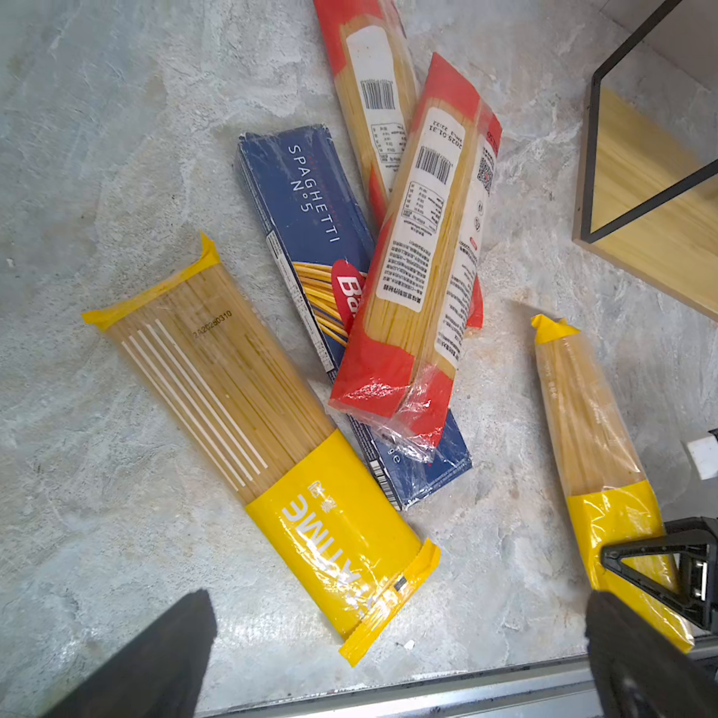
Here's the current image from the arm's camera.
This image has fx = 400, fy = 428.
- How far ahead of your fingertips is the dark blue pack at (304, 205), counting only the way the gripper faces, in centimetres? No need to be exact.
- Ignoring sideways offset, the dark blue pack at (304, 205) is ahead of the fingertips along the gripper's pointing direction by 23 centimetres.
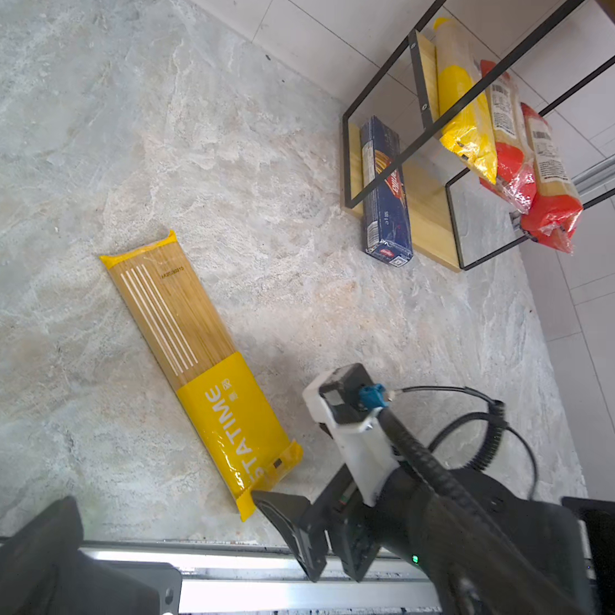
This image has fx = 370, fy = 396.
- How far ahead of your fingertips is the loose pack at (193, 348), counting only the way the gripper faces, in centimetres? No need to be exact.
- Ignoring sideways offset, the loose pack at (193, 348) is ahead of the fingertips along the gripper's pointing direction by 24 centimetres.
